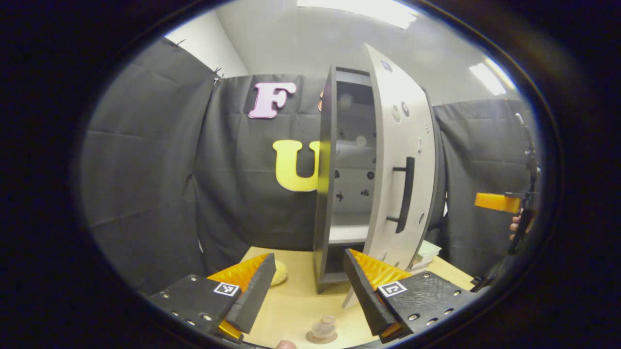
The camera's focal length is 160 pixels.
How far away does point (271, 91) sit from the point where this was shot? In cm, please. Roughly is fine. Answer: approx. 89 cm
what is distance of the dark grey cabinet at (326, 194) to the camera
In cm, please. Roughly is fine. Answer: approx. 43 cm
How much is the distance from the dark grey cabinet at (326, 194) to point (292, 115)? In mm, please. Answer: approx. 690 mm
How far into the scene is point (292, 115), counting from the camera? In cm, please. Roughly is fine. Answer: approx. 89 cm
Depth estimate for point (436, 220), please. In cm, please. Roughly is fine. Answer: approx. 91 cm
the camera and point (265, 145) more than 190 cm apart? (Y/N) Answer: N
